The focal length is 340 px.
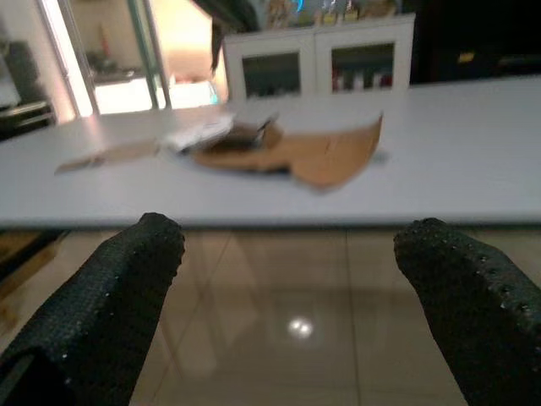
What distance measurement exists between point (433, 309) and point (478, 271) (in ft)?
0.07

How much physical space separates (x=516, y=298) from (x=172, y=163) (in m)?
0.45

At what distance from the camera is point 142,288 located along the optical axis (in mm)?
76

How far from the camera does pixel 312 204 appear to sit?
31.3 centimetres

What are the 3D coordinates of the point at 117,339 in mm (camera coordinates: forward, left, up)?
(65, 29, -27)

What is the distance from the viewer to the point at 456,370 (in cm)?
7.7

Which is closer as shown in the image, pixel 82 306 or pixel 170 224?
pixel 82 306

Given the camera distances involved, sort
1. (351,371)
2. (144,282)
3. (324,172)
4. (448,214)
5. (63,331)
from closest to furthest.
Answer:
(63,331) → (144,282) → (448,214) → (324,172) → (351,371)

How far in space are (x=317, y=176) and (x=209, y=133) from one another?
23.3 cm

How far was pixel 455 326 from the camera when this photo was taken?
0.08 metres

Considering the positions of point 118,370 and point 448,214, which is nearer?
point 118,370

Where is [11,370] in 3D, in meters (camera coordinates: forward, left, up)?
(0.052, 0.039, -0.026)

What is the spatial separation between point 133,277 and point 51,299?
15 millimetres

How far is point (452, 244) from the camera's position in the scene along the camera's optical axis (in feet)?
0.26

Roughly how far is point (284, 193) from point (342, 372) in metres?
0.76

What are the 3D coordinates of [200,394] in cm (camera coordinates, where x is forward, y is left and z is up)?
(90.1, 18.3, -52.1)

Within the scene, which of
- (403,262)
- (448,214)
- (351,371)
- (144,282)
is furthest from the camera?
(351,371)

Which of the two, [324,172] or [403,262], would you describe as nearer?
[403,262]

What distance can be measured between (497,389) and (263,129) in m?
0.45

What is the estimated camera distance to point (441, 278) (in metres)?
0.08

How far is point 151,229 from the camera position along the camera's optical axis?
87 mm

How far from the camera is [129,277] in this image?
0.07 m

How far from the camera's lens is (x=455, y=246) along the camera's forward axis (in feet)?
0.26
